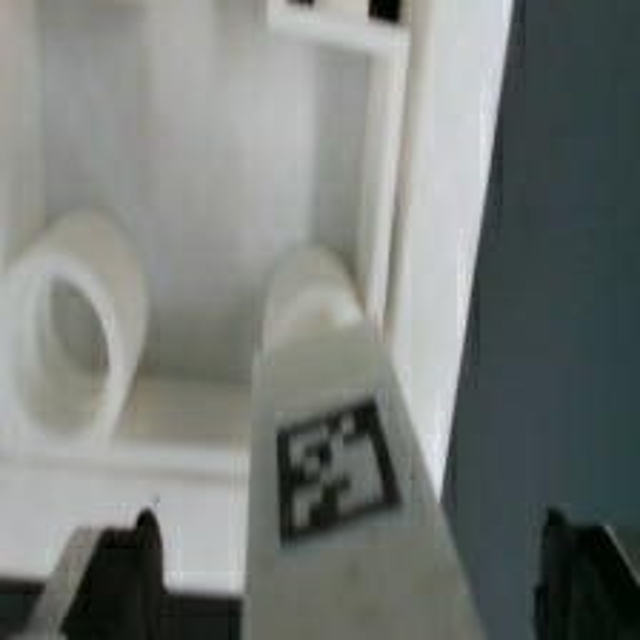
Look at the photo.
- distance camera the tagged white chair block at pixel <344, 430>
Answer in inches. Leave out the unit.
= 3.4
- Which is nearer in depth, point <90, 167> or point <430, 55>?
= point <430, 55>
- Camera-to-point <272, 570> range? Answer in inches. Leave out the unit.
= 2.7
